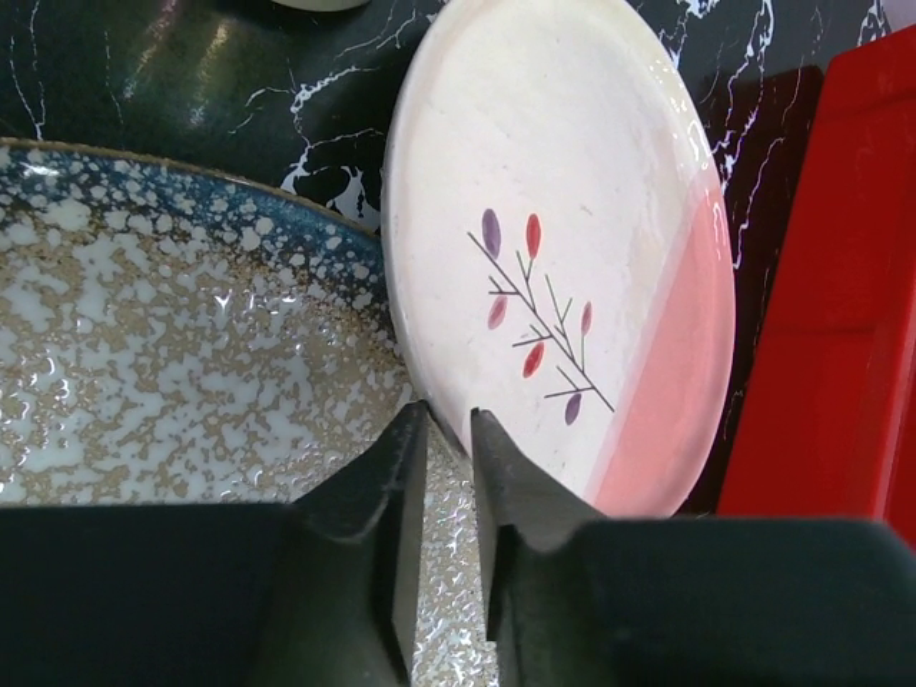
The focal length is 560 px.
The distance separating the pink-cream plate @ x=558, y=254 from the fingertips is 8 cm.
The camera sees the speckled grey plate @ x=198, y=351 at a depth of 14 cm.
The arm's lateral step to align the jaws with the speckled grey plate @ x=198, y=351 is 6 cm to the left.
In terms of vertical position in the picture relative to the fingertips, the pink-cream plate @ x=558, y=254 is further up.
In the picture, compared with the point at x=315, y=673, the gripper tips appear higher.
